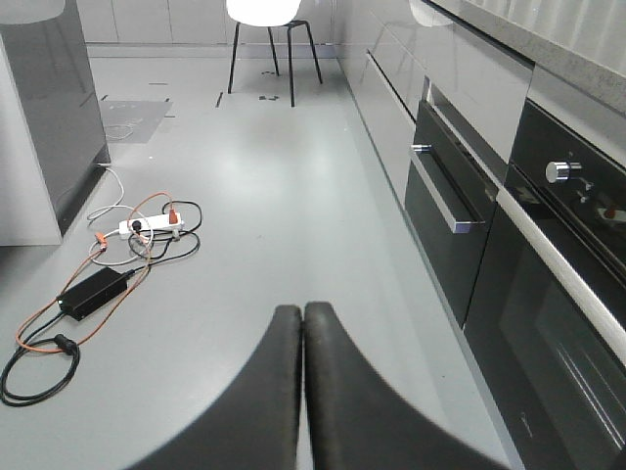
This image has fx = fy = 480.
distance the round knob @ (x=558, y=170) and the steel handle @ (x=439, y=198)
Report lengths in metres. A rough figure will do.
0.50m

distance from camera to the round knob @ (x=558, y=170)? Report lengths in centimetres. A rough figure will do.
74cm

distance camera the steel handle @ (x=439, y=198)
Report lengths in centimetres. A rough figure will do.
124cm

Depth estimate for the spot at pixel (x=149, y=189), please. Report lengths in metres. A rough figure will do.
2.02m

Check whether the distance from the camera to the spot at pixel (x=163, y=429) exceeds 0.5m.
yes

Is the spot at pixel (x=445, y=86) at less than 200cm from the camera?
yes

